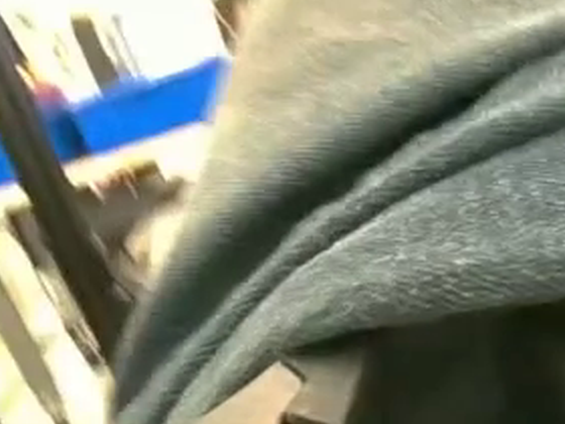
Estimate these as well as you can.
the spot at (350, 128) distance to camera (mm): 93
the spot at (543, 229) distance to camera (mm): 72
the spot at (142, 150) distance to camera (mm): 2408
